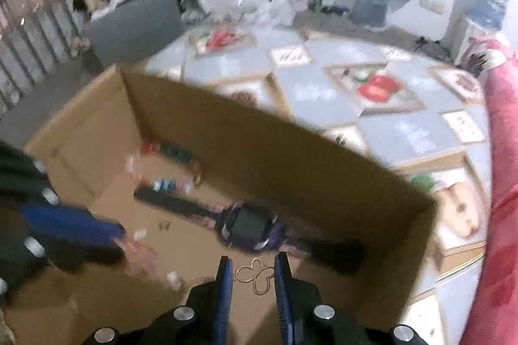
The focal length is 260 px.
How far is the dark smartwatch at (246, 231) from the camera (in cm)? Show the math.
Real size ≈ 4.3 cm
Edge pixels: (241, 250), (255, 204)
Size in pixels = √((255 − 241)² + (250 − 204)²) = 48 px
Depth = focal length × real size / size in pixels = 260 × 4.3 / 48 = 23.3 cm
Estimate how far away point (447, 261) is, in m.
0.196
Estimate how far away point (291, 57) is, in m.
0.383
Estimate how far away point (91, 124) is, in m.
0.225
